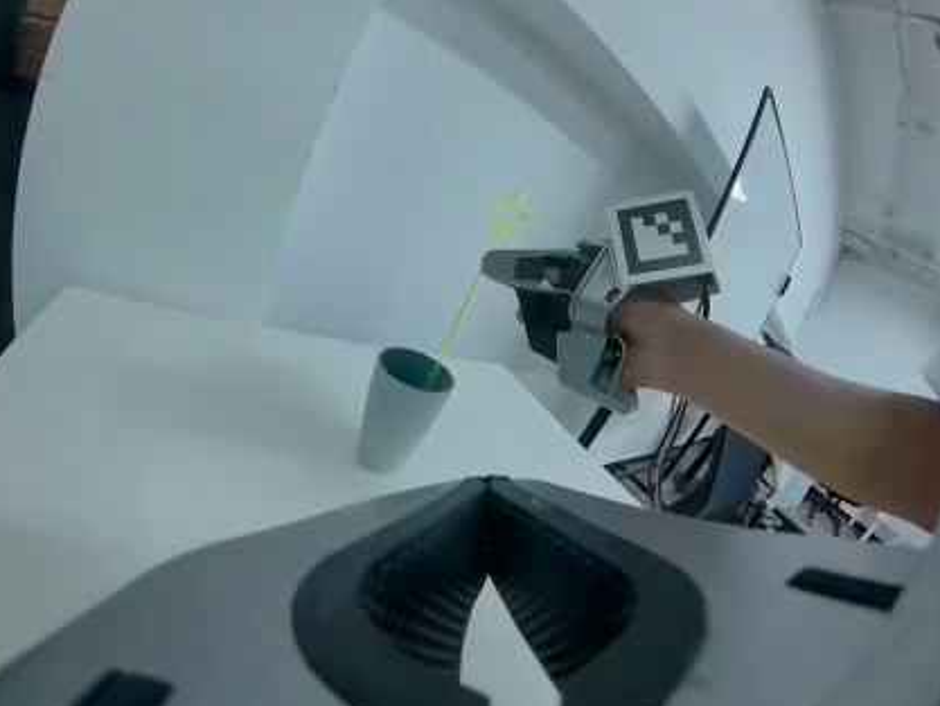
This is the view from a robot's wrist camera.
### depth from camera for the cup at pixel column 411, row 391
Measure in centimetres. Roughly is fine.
29 centimetres.

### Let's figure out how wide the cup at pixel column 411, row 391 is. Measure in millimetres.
66 millimetres.

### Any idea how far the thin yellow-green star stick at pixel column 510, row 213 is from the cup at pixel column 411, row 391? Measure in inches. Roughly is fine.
25 inches.

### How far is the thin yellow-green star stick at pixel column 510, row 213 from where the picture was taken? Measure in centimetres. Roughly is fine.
81 centimetres.

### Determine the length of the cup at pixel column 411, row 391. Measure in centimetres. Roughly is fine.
12 centimetres.

